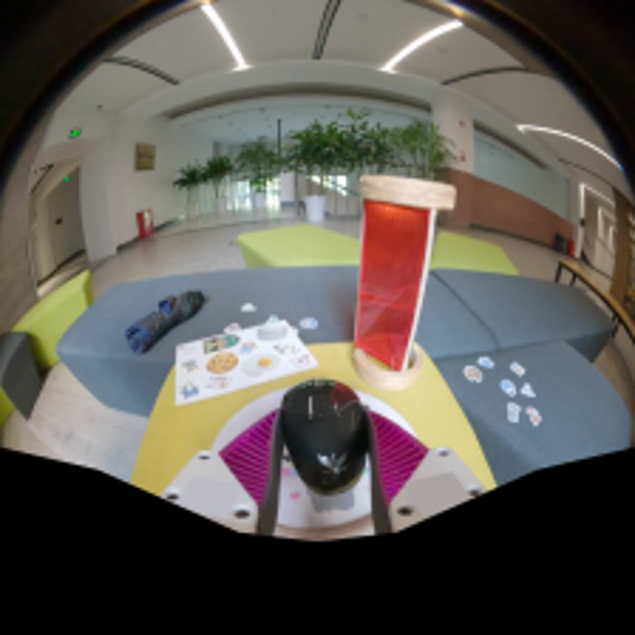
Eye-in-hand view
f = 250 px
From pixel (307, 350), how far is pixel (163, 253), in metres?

3.181m.

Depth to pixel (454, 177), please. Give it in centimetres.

356.7cm.

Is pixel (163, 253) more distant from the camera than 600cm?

No.

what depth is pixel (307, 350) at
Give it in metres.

0.387m.

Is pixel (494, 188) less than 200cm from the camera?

No.

